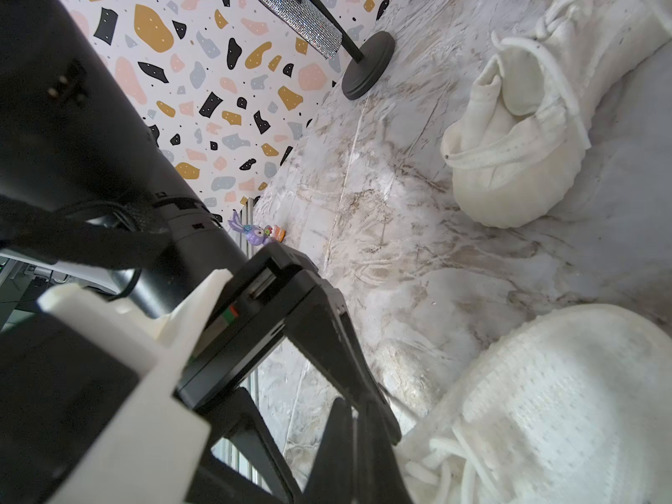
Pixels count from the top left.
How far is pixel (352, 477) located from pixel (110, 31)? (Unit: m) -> Roughly 0.738 metres in a straight line.
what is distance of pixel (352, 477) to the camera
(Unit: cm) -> It's roughly 6.3 centimetres from the lens.
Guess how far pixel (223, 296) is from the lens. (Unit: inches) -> Roughly 4.7 inches from the viewpoint.
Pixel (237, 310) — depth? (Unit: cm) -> 12.0 centimetres or so.
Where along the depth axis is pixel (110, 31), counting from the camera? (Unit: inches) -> It's roughly 20.7 inches from the lens.
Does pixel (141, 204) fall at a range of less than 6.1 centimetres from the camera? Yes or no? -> no
